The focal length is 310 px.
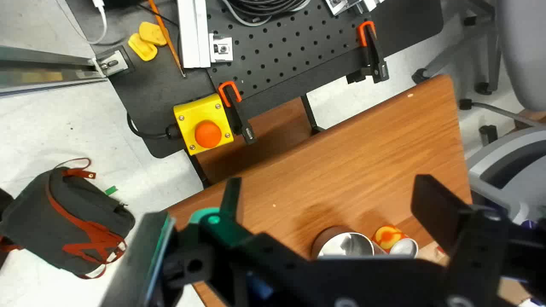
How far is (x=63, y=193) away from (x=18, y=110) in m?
0.311

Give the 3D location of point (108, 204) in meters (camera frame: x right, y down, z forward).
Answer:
(-0.606, 0.183, 1.151)

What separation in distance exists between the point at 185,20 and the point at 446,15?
4.680 ft

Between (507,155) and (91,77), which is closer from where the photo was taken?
(91,77)

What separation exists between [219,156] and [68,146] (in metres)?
0.531

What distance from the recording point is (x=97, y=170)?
116.3 cm

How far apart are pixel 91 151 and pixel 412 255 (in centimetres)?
109.2

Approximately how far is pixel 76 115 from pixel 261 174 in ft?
2.899

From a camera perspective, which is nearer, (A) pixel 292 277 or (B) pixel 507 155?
(A) pixel 292 277

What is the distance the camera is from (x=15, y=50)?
0.820ft

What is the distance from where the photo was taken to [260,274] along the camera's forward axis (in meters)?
0.085

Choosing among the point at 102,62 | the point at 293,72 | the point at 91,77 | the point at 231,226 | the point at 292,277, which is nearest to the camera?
the point at 292,277

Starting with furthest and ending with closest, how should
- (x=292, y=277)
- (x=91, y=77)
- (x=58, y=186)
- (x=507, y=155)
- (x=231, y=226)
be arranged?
(x=507, y=155) > (x=58, y=186) > (x=91, y=77) > (x=231, y=226) > (x=292, y=277)

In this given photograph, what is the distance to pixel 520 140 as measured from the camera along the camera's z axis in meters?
1.192

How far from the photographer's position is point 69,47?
1042 millimetres

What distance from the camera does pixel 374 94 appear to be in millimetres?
1449

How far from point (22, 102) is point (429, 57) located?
5.439 feet

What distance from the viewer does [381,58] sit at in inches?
22.62

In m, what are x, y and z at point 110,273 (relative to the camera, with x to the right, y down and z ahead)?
(-0.672, 0.493, 1.289)

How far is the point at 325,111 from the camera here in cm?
140.0

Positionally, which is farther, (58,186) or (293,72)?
(58,186)

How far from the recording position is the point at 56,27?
1020 mm

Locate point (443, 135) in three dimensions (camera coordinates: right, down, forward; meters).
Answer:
(0.351, -0.039, 0.646)
